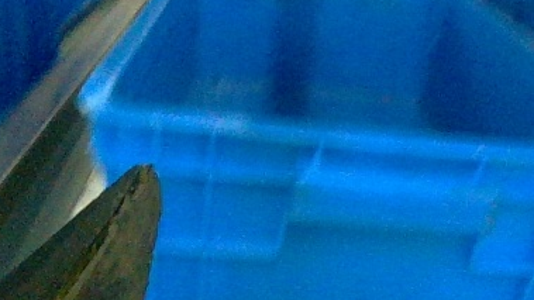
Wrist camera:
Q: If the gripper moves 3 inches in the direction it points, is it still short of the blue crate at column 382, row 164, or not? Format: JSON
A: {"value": true}
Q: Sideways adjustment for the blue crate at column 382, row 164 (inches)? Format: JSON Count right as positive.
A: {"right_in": 1.1}
